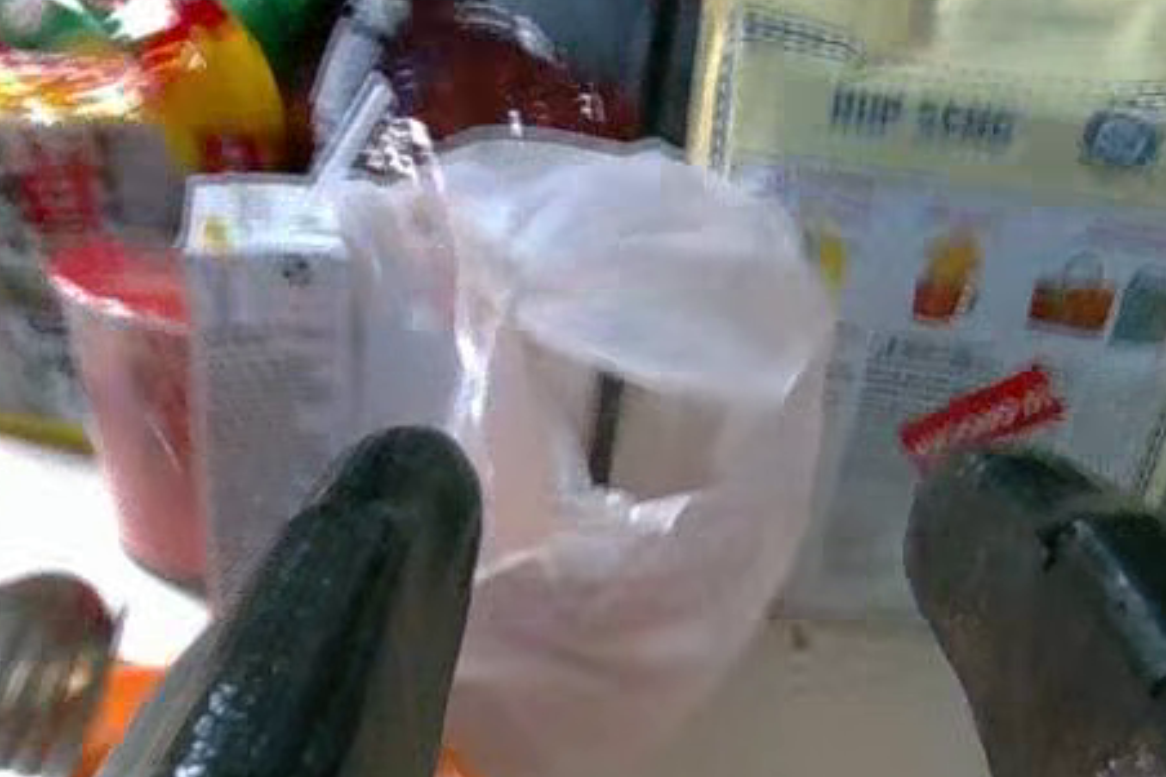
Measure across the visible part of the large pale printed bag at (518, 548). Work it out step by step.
Real size ≈ 12.7 cm
Opposite edges: (504, 140), (527, 769)
Size in pixels = √((527 − 504)² + (769 − 140)²) = 629 px
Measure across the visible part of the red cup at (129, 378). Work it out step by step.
Real size ≈ 9.9 cm
Opposite edges: (113, 241), (152, 569)
Size in pixels = √((152 − 113)² + (569 − 241)²) = 330 px
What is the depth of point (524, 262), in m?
0.18
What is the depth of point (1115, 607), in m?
0.07
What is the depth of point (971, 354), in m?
0.27
